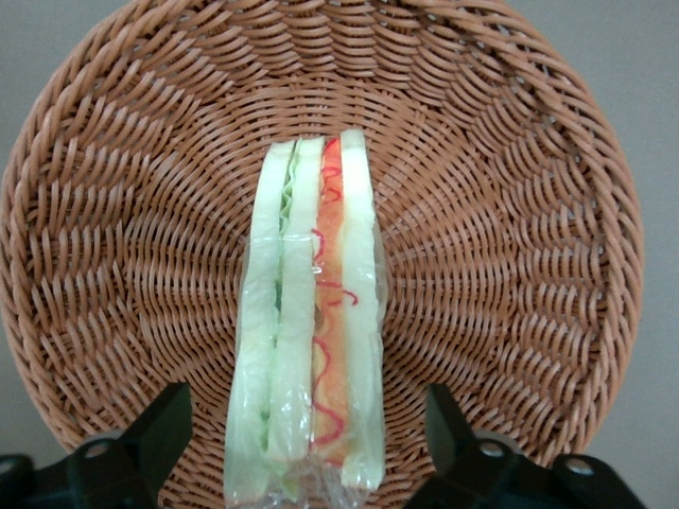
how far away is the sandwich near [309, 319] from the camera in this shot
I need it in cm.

I'd estimate 13.3 cm.

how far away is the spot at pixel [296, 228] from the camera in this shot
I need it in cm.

I'd estimate 14.4 cm.

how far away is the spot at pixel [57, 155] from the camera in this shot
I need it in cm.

I'd estimate 18.4 cm.

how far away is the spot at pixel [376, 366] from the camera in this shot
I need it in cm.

I'd estimate 13.3 cm.

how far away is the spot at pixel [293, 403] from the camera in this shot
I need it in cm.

I'd estimate 12.4 cm.

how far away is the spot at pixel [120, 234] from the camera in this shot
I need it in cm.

I'd estimate 22.5 cm.

